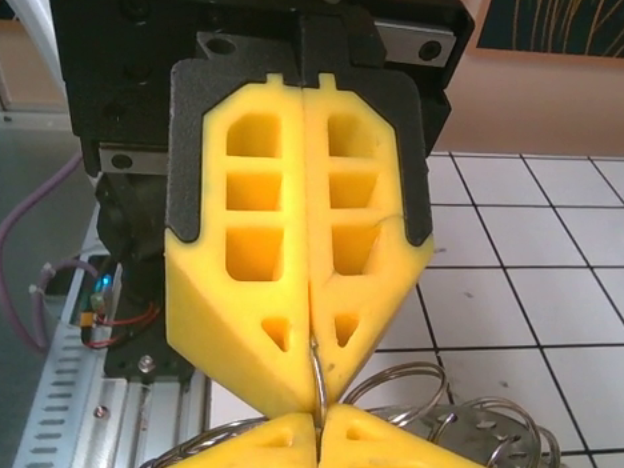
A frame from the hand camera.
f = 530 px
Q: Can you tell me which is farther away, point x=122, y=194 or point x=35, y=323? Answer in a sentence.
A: Measured from the camera, the farther of point x=122, y=194 and point x=35, y=323 is point x=35, y=323.
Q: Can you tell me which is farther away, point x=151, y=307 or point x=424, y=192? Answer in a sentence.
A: Measured from the camera, the farther of point x=151, y=307 and point x=424, y=192 is point x=151, y=307.
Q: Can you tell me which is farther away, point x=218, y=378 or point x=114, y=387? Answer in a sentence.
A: Measured from the camera, the farther of point x=218, y=378 and point x=114, y=387 is point x=114, y=387.
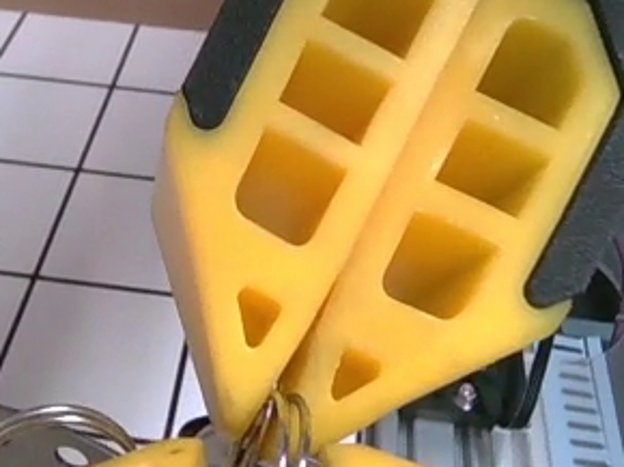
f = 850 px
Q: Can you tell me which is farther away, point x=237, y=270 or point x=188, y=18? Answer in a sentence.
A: Measured from the camera, the farther of point x=237, y=270 and point x=188, y=18 is point x=188, y=18.
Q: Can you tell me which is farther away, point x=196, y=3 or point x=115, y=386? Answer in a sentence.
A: Measured from the camera, the farther of point x=196, y=3 and point x=115, y=386 is point x=196, y=3.
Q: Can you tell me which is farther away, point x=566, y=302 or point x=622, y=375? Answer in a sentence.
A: Measured from the camera, the farther of point x=566, y=302 and point x=622, y=375 is point x=622, y=375.
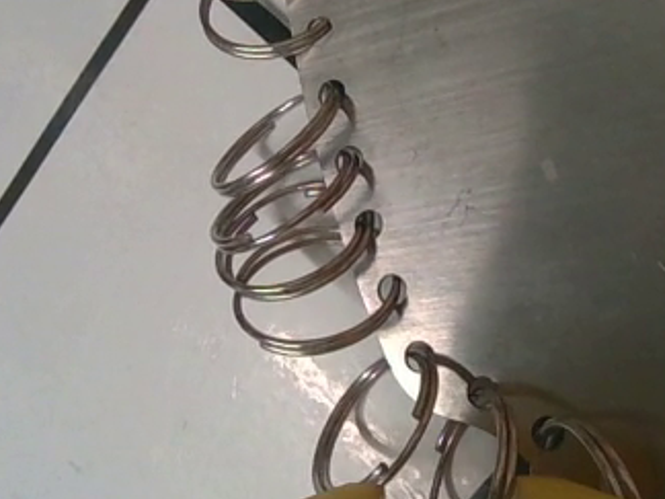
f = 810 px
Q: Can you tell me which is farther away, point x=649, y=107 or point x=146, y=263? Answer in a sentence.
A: Measured from the camera, the farther of point x=649, y=107 and point x=146, y=263 is point x=146, y=263.
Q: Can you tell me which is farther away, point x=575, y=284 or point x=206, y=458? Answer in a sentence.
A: Measured from the camera, the farther of point x=575, y=284 and point x=206, y=458 is point x=206, y=458.
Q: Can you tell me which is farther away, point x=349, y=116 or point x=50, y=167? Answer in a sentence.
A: Measured from the camera, the farther of point x=349, y=116 and point x=50, y=167 is point x=50, y=167.
